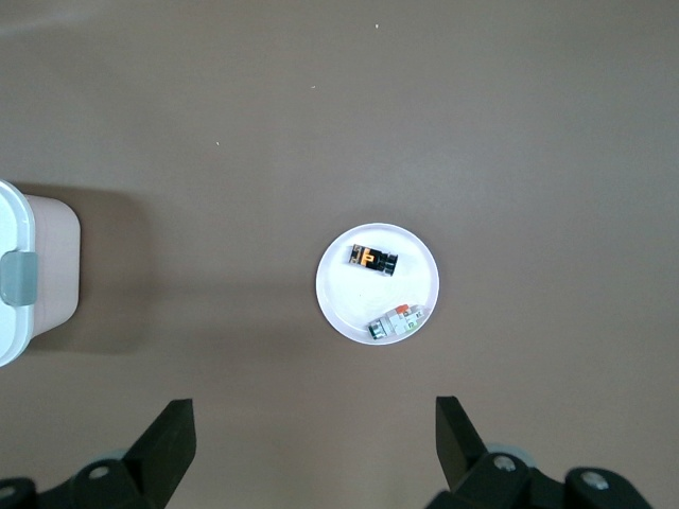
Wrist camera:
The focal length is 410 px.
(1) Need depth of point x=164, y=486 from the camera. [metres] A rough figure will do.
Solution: 0.12
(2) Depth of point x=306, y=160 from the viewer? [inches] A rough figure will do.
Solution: 24
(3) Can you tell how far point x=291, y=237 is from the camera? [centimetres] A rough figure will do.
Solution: 63
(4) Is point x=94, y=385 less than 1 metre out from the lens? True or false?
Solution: true
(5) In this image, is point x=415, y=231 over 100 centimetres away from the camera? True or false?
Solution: false
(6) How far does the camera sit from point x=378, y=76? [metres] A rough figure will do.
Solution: 0.61
